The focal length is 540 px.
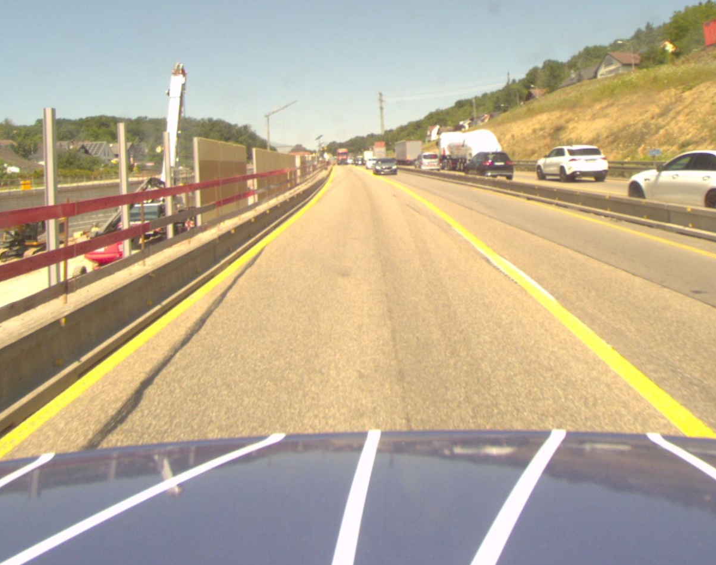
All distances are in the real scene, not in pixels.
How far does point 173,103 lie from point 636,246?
137ft

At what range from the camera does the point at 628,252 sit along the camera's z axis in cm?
872

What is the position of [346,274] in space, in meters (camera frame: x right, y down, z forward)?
(-0.16, -0.16, 7.89)

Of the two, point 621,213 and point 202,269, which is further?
point 621,213

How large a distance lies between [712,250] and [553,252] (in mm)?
2432

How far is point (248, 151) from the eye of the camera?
4324 centimetres

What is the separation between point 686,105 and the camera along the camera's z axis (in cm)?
3451

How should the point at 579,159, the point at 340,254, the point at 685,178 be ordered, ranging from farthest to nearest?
the point at 579,159, the point at 685,178, the point at 340,254

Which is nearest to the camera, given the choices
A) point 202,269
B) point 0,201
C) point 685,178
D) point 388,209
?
point 202,269

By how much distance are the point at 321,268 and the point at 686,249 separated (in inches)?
234

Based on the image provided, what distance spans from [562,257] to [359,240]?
3.94 metres

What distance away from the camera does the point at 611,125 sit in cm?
4185

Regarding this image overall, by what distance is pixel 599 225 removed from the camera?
1168 cm

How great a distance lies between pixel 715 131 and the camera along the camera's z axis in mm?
28040

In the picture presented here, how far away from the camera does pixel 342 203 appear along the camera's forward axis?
18991 millimetres

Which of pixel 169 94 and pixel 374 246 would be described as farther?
pixel 169 94

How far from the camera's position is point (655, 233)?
33.0ft

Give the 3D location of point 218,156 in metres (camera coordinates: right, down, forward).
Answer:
(-8.61, -7.80, 32.99)

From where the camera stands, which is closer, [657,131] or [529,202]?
[529,202]

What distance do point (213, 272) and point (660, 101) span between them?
42.0 metres

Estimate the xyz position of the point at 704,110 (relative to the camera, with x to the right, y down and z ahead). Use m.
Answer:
(21.52, -10.51, 31.63)

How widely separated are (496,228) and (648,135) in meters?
29.0

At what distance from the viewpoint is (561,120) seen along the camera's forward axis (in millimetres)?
55848
